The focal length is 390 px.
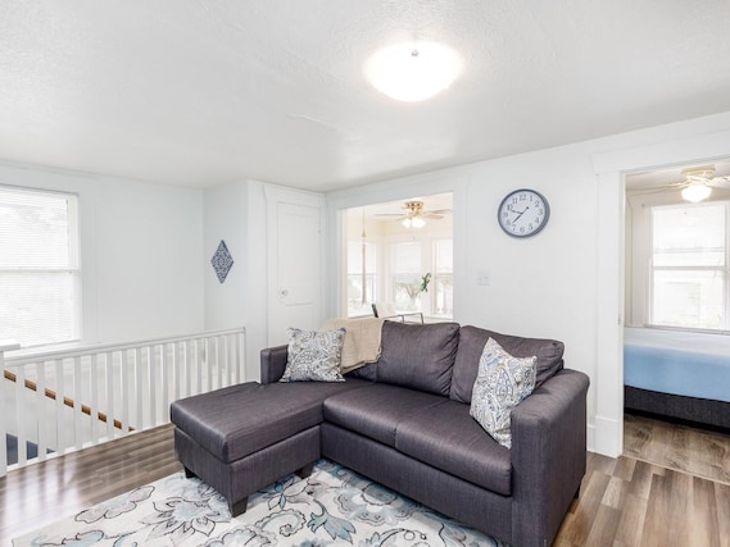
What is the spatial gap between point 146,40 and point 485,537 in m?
2.76

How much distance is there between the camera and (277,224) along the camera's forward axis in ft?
14.3

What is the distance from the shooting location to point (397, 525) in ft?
6.65

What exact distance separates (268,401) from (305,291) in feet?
7.39

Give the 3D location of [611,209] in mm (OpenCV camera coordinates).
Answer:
(1779, -463, 2796)

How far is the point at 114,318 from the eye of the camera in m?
4.03

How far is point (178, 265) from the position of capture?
178 inches

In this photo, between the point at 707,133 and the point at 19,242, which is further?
the point at 19,242

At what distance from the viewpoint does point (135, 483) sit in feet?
8.09

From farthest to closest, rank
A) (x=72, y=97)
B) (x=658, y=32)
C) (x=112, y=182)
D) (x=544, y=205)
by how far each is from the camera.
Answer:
(x=112, y=182), (x=544, y=205), (x=72, y=97), (x=658, y=32)

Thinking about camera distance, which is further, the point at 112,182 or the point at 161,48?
the point at 112,182

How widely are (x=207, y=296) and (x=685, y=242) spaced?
579 centimetres

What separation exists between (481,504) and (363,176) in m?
3.05

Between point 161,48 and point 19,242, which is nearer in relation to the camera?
point 161,48

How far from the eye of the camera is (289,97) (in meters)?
2.16

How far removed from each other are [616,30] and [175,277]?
14.6 ft

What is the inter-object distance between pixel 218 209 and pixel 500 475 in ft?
13.0

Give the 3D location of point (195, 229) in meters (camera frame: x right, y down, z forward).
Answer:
(-2.03, -0.52, 4.67)

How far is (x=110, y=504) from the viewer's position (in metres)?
2.24

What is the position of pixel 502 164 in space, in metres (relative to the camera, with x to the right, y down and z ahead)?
(1.19, -0.94, 3.36)

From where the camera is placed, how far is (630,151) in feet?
8.86

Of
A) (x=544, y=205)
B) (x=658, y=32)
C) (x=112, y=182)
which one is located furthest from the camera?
(x=112, y=182)

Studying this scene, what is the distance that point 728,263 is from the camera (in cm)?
434
